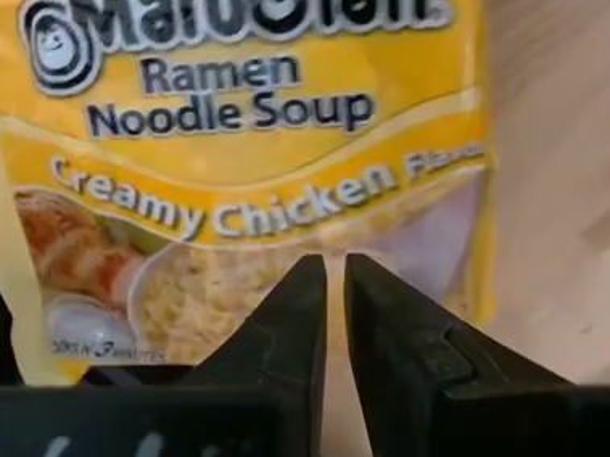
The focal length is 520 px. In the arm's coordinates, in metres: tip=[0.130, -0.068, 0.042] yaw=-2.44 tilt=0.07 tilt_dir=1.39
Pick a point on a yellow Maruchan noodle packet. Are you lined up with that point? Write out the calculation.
Yellow Maruchan noodle packet: pixel (216, 121)
Where the gripper would land: (333, 235)
Offset right in the image ≈ -0.027 m
Offset up in the image ≈ 0.029 m
Image right, in the arm's axes = (cos(yaw), sin(yaw)) = (cos(-2.44), sin(-2.44)) = (-0.764, -0.645)
Image up, in the arm's axes = (-sin(yaw), cos(yaw)) = (0.645, -0.764)
Move = offset right · image right + offset up · image up = -0.027 · (-0.764, -0.645) + 0.029 · (0.645, -0.764) = (0.039, -0.005) m
Target = tip + move = (0.130, -0.068) + (0.039, -0.005) = (0.169, -0.073) m
Distance to move = √(0.039² + (-0.005)²) = 0.039 m
Lined up (within 0.02 m)? 0.039 ≥ 0.02, so no
